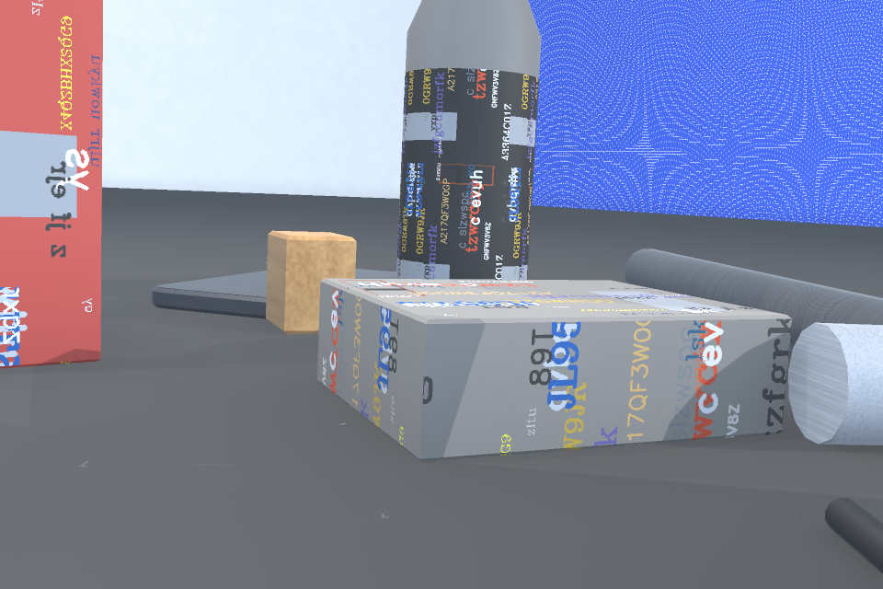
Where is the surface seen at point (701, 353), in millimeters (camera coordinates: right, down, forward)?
(56, 13, 199)

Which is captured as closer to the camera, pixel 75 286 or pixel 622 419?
pixel 622 419

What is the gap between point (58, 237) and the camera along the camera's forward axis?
0.806 feet

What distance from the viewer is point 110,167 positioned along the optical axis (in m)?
3.315

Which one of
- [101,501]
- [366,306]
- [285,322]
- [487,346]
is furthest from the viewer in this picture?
[285,322]

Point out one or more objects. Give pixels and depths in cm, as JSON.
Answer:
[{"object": "block", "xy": [303, 275], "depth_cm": 31.6}]

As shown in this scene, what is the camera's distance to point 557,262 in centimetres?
71.2

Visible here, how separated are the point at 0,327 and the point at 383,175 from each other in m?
3.881

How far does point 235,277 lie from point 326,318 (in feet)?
0.631

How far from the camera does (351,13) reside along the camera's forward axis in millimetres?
3880

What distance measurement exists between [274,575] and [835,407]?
13.1 cm

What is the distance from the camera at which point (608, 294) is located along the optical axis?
0.770 ft

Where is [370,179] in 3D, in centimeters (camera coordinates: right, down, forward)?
(-31.2, -50.1, 403.9)

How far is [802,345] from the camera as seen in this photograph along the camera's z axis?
213 mm

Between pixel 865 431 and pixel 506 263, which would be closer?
pixel 865 431

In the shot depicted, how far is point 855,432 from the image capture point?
0.647 ft

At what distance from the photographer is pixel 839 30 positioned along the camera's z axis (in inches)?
114.67

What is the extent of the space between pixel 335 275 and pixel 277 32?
11.681ft
